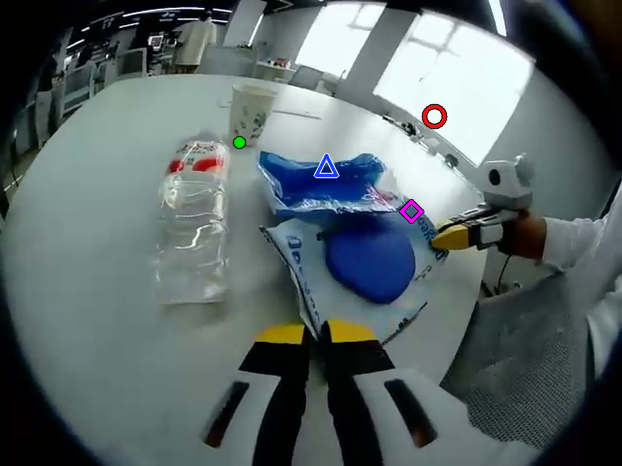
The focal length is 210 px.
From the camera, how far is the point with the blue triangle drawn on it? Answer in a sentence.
The estimated depth of the point with the blue triangle drawn on it from the camera is 181 millimeters.
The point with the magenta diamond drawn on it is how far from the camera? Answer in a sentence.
The camera is separated from the point with the magenta diamond drawn on it by 237 millimeters.
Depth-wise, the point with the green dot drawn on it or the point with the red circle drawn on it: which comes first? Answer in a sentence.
Out of the point with the green dot drawn on it and the point with the red circle drawn on it, closest to the camera is the point with the green dot drawn on it.
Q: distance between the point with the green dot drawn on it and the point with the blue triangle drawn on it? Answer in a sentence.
The Euclidean distance from the point with the green dot drawn on it to the point with the blue triangle drawn on it measures 155 millimeters.
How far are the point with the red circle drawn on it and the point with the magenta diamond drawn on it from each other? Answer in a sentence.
The real-world distance between the point with the red circle drawn on it and the point with the magenta diamond drawn on it is approximately 2483 millimeters.
